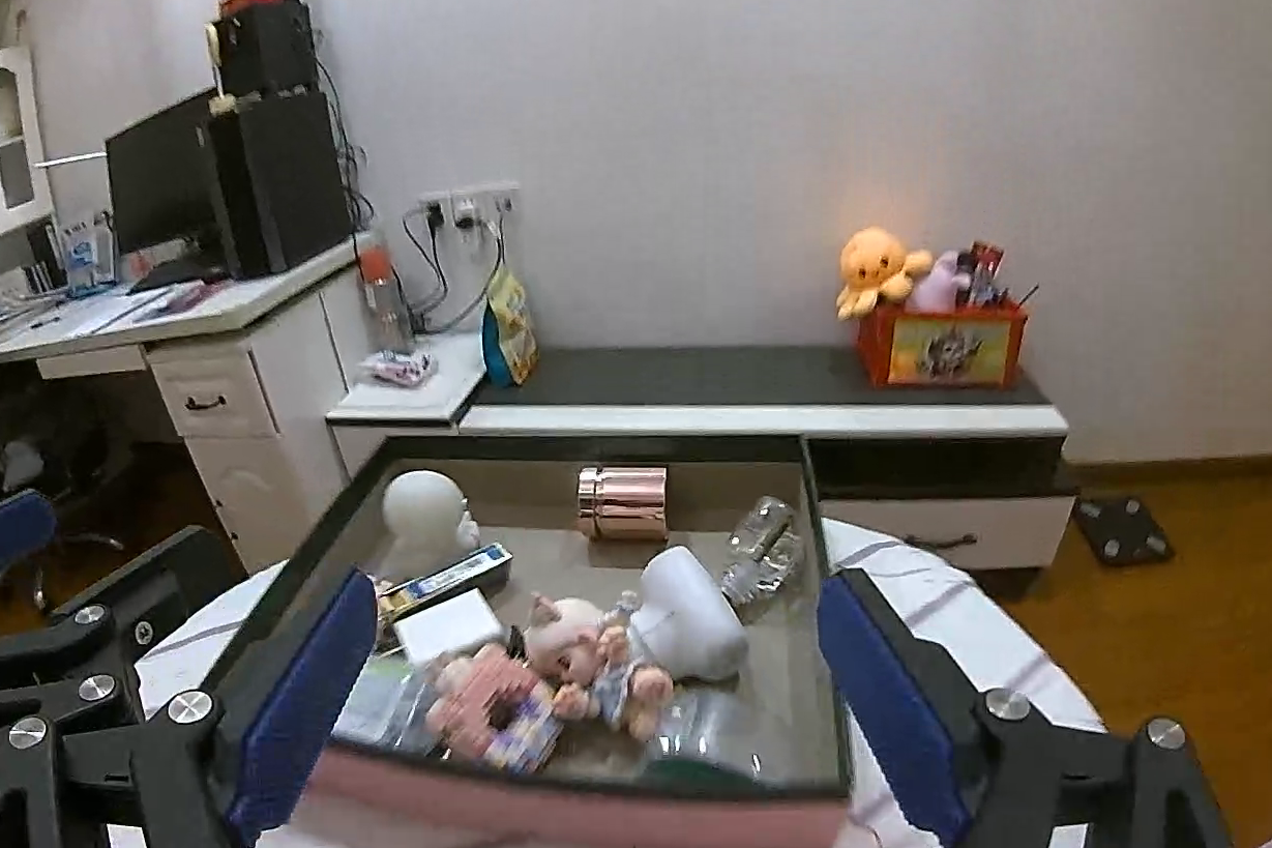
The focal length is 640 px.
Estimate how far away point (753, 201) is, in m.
1.210
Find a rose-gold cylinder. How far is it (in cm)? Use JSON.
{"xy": [619, 500], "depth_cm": 35.6}
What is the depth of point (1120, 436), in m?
1.236
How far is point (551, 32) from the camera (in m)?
1.121
